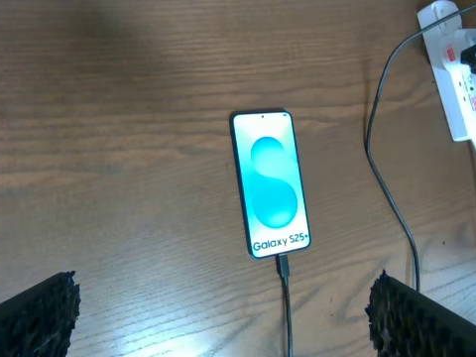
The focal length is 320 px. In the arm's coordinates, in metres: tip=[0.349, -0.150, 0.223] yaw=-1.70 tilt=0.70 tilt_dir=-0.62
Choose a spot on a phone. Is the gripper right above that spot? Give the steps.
Phone: pixel (262, 128)
Going straight down, the gripper lands at: (137, 246)
Offset right in the image: about 0.128 m
Offset up in the image: about 0.128 m
Image right, in the arm's axes = (cos(yaw), sin(yaw)) = (cos(-1.70), sin(-1.70)) = (-0.129, -0.992)
Image up, in the arm's axes = (-sin(yaw), cos(yaw)) = (0.992, -0.129)
Move = offset right * image right + offset up * image up = 0.128 * (-0.129, -0.992) + 0.128 * (0.992, -0.129) = (0.110, -0.143) m
Goal = tip + move = (0.349, -0.150) + (0.110, -0.143) = (0.459, -0.293) m
Length of the move = sqrt(0.110^2 + (-0.143)^2) = 0.180 m
Lined up (within 0.02 m)? 0.180 >= 0.02, so no
